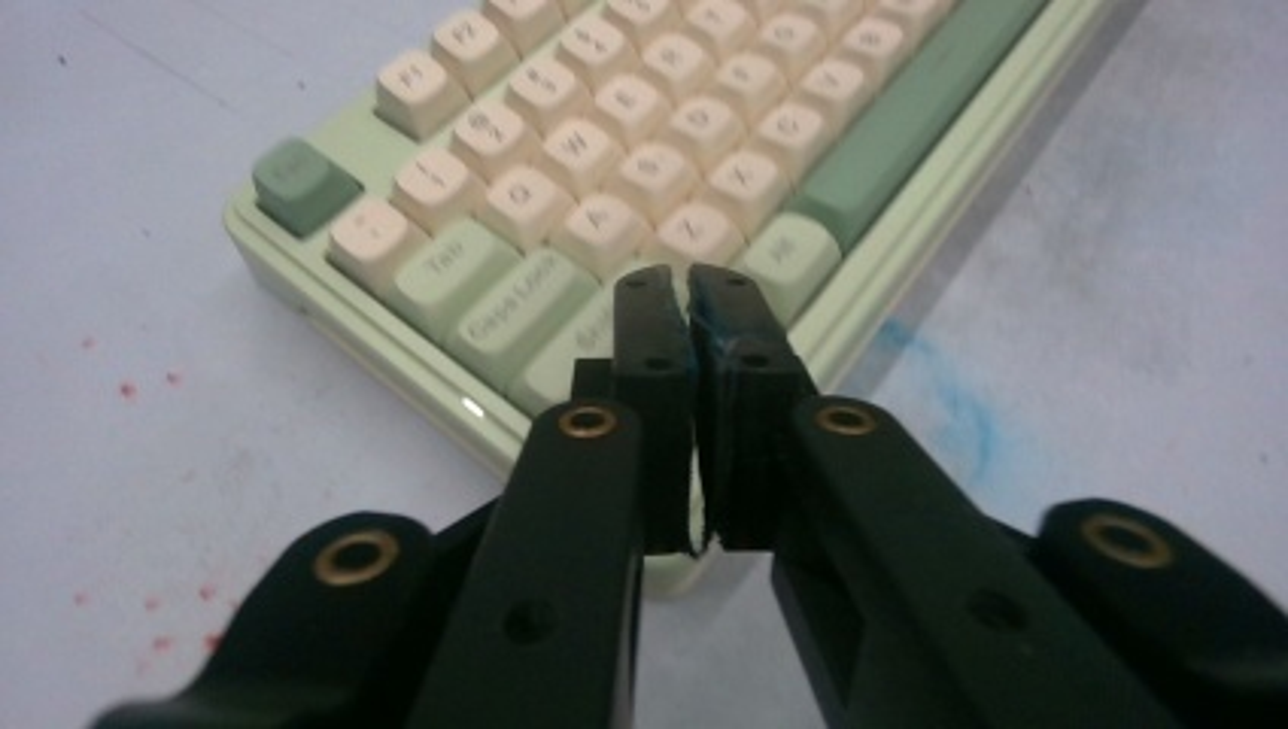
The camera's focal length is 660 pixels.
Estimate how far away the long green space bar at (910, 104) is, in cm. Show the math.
Real size ~ 1.8 cm
Opposite edges: (887, 86), (944, 131)
Size in pixels = sqrt((944 - 887)**2 + (131 - 86)**2) = 73 px
Distance = focal length * real size / size in pixels = 660 * 1.8 / 73 = 16.3 cm
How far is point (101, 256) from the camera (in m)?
0.197
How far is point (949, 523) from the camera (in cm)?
6.2
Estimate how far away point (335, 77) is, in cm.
22.9
